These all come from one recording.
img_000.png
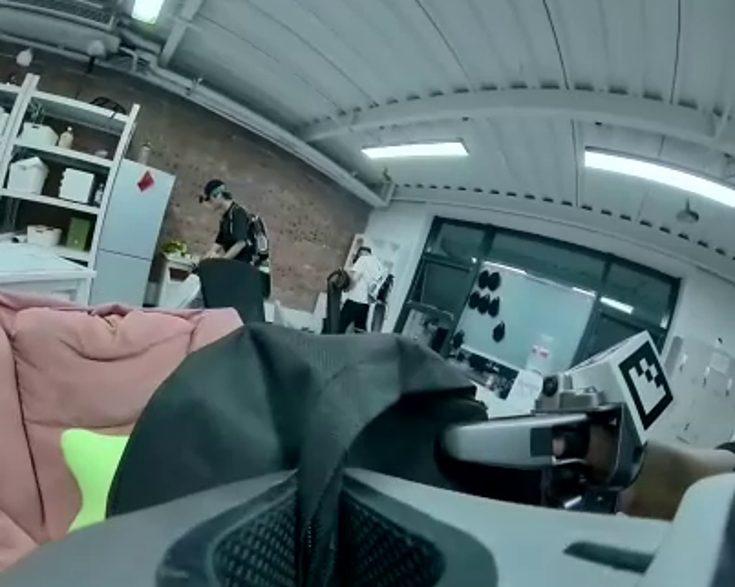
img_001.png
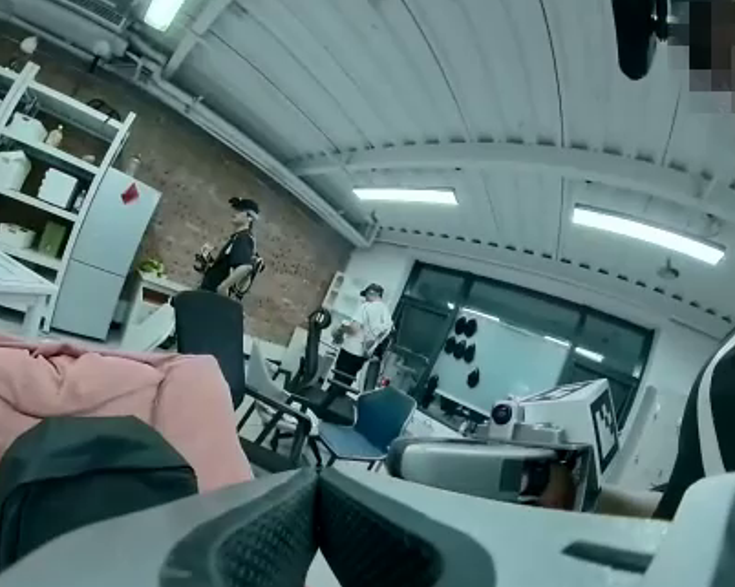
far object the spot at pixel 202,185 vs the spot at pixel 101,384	The spot at pixel 202,185.
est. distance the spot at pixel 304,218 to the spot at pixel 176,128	2.3 m.
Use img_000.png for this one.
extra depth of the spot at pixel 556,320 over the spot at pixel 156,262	0.9 m.
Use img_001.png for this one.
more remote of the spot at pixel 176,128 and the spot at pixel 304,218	The spot at pixel 304,218.
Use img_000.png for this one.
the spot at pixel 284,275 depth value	4.3 m.
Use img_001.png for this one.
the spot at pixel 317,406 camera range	1.8 m.
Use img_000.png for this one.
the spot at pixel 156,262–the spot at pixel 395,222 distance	3.9 m.
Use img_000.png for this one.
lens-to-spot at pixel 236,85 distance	2.8 m.
